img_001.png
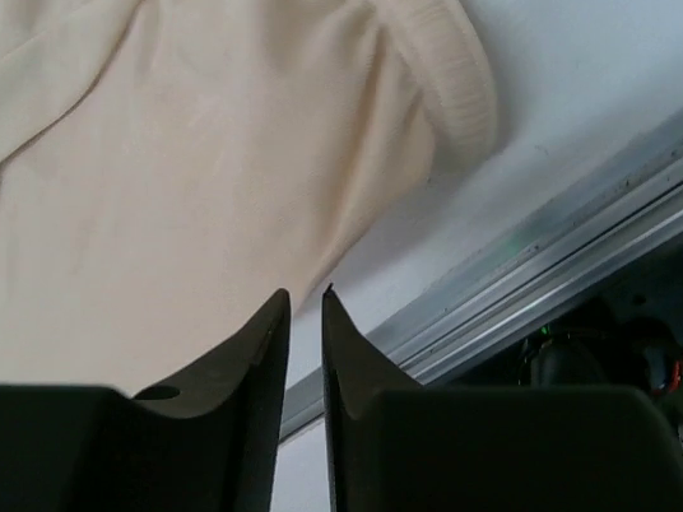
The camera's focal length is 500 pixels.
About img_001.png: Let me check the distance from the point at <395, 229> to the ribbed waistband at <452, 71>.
I get 8.7 centimetres.
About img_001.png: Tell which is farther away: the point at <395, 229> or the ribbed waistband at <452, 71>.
It's the point at <395, 229>.
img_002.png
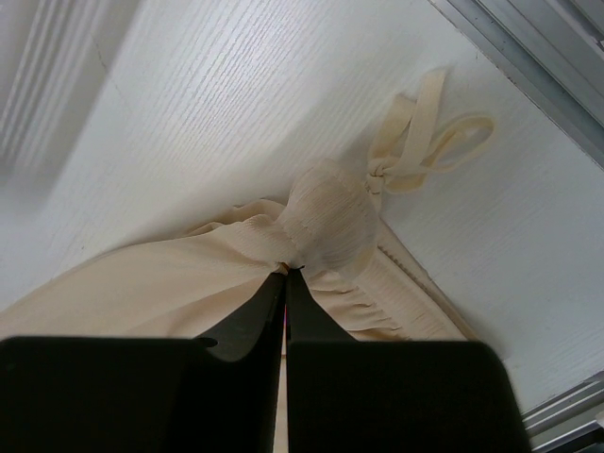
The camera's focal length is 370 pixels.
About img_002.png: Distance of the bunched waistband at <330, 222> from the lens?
15.9 centimetres.
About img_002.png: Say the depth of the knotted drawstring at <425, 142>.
22.4 centimetres.
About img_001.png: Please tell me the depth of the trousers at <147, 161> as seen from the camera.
The trousers at <147, 161> sits about 28.4 centimetres away.
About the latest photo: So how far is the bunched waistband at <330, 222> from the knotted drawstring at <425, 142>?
Close to 10.4 centimetres.
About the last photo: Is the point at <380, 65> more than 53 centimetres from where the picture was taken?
No.
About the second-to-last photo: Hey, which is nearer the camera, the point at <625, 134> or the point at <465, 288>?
I'd say the point at <625, 134>.
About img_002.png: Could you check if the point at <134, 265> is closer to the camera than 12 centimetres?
No.
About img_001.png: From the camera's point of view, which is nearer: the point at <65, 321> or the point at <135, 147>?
The point at <135, 147> sits closer.
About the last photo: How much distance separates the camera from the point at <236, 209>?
About 25.8 centimetres.
